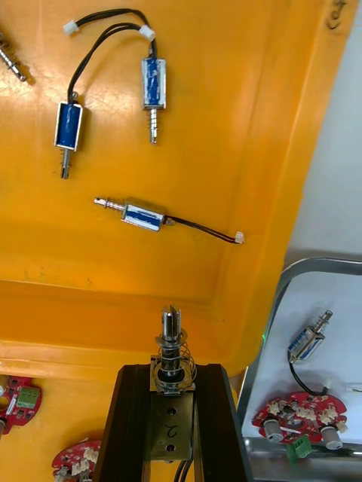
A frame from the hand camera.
Find the true width of the metal cylinder seen at 331,437.
About 0.6 in, judging by the image.
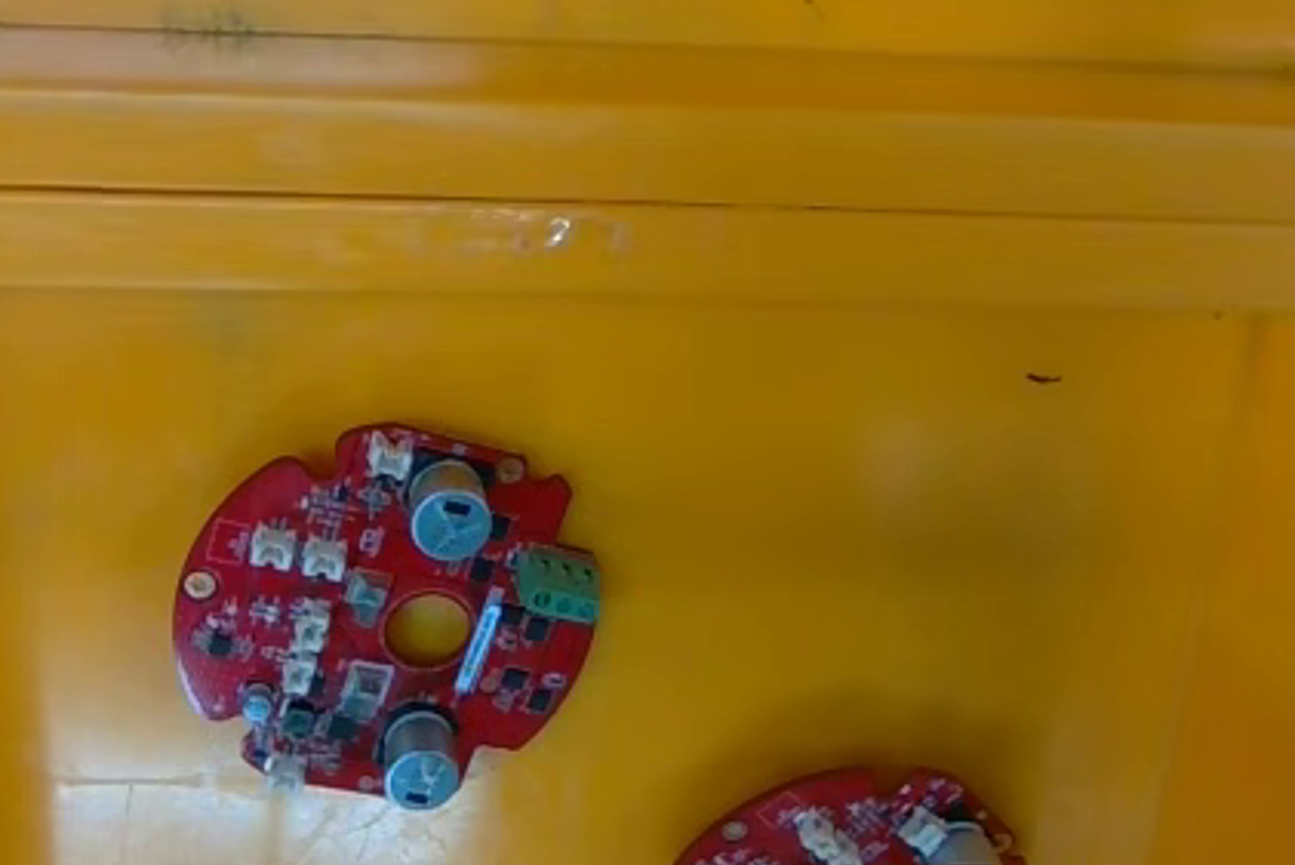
Find the true width of the circuit board seen at 290,604.
About 3.5 in, judging by the image.
